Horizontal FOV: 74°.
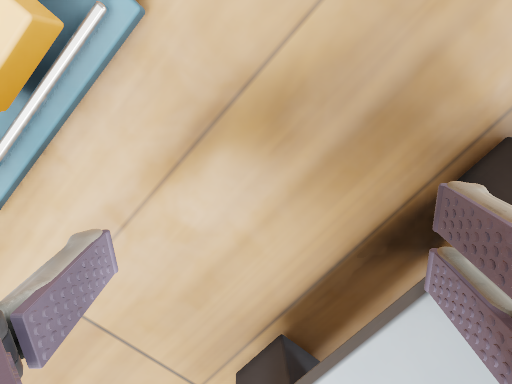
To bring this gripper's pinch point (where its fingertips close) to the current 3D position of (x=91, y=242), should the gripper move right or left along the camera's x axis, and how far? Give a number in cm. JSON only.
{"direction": "left", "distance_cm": 6.3}

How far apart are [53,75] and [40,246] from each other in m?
0.11

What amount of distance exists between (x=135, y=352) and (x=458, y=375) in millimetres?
201

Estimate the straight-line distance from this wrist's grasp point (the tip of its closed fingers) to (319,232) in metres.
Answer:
0.09

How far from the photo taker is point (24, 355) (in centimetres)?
8.8

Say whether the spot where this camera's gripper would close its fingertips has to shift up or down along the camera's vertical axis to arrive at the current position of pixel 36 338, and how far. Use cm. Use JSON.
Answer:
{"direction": "down", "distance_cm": 1.8}

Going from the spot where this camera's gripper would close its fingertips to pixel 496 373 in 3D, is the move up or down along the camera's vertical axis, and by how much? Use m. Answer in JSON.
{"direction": "down", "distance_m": 0.031}

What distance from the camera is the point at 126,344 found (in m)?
0.24

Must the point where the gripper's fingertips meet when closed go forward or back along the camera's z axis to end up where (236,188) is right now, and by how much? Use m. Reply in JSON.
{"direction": "forward", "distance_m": 0.072}

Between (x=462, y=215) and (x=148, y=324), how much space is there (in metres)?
0.21

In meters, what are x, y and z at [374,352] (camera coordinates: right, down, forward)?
(0.054, 0.073, 0.153)

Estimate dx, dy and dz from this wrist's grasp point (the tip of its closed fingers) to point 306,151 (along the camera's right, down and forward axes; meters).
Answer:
(0.024, -0.043, 0.066)

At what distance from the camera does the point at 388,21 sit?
0.17 m

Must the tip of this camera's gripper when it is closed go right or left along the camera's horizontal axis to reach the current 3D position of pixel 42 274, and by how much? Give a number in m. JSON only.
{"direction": "left", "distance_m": 0.068}

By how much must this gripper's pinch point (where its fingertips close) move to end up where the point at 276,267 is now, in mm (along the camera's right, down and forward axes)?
(8, 30, 92)

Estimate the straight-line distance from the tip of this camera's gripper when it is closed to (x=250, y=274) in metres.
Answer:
0.10

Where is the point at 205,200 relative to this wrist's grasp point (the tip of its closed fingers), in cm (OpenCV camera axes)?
(-3.6, -1.5, 7.4)

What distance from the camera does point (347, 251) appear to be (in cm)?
21.9

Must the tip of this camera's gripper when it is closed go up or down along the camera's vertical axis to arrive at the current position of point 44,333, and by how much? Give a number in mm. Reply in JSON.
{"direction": "down", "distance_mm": 18}

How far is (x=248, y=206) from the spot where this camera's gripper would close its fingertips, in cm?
7.8
